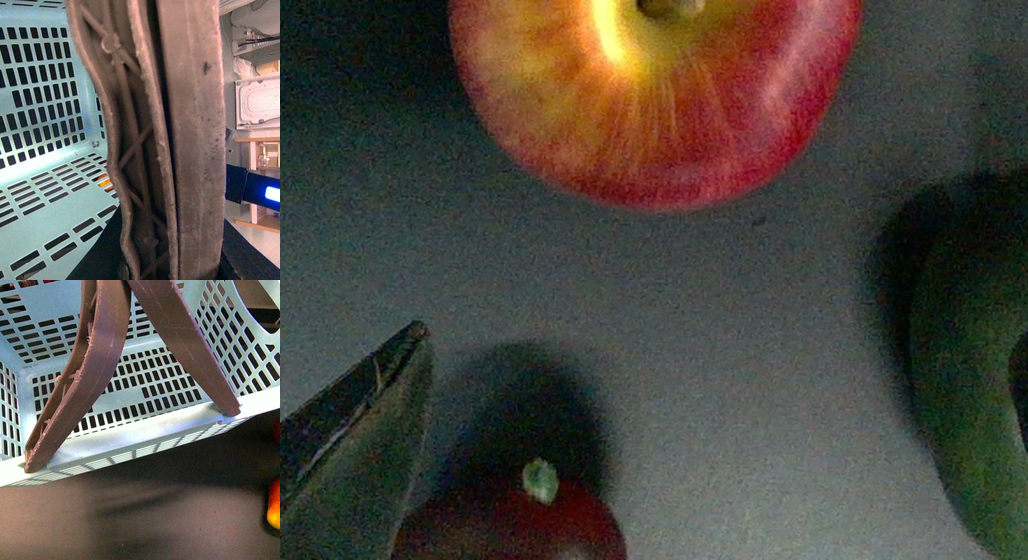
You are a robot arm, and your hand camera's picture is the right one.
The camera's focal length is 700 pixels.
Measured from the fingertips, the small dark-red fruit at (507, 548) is 8 centimetres away.
